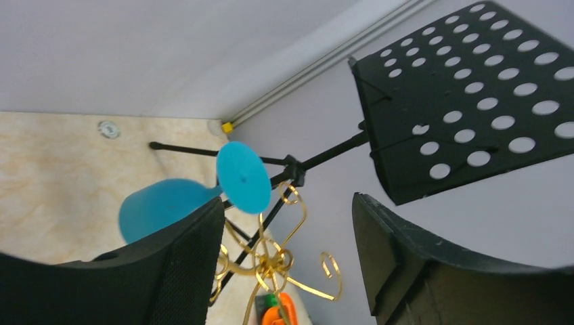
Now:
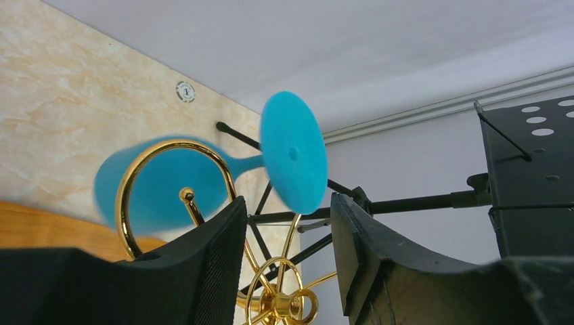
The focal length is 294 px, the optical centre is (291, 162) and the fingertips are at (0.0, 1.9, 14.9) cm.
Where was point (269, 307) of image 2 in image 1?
[266, 267]
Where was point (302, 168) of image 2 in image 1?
[250, 185]
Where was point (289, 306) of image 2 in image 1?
[277, 262]
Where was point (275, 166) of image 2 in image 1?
[232, 192]
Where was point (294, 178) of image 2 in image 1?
[246, 194]
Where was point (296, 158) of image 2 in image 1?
[245, 180]
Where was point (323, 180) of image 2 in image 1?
[266, 187]
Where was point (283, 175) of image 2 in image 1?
[239, 196]
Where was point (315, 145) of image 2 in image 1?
[255, 166]
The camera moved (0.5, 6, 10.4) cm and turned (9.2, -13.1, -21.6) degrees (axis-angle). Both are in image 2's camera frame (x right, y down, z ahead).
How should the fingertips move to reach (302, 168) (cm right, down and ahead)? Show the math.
In image 1: (250, 185)
Lens distortion: small
Without the rotation = (250, 185) rotated by (-9.2, 13.1, 21.6) degrees = (301, 228)
Disparity in y = 228 - 168 = 60 px
Pixels from centre = 228 - 162 = 66 px
Depth = (focal length × move down - pixels from centre × move ahead) / disparity = (294 × 6 - 66 × 10.4) / 60 = (1764 - 686.4) / 60 = 1077.6 / 60 = 18.0 cm
Right of the camera = (x - centre x) × depth / focal length = (302 - 291) × 18.0 / 294 = 0.7 cm
Down from the camera = (y - centre y) × depth / focal length = (168 - 162) × 18.0 / 294 = 0.4 cm
Offset = (right, down, depth) - fingertips = (0.7, 0.4, 18.0) - (0.0, 1.9, 14.9) = (0.7, -1.5, 3.1) cm
Between the fingers? no
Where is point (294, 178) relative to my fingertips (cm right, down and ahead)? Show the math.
In image 1: (246, 194)
Lens distortion: small
Without the rotation = (246, 194) rotated by (-9.2, 13.1, 21.6) degrees = (294, 235)
Disparity in y = 235 - 178 = 57 px
Pixels from centre = 235 - 162 = 73 px
Depth = (focal length × move down - pixels from centre × move ahead) / disparity = (294 × 6 - 73 × 10.4) / 57 = (1764 - 759.2) / 57 = 1004.8 / 57 = 17.6 cm
Right of the camera = (x - centre x) × depth / focal length = (294 - 291) × 17.6 / 294 = 0.2 cm
Down from the camera = (y - centre y) × depth / focal length = (178 - 162) × 17.6 / 294 = 1.0 cm
Offset = (right, down, depth) - fingertips = (0.2, 1.0, 17.6) - (0.0, 1.9, 14.9) = (0.2, -0.9, 2.7) cm
Between the fingers? no
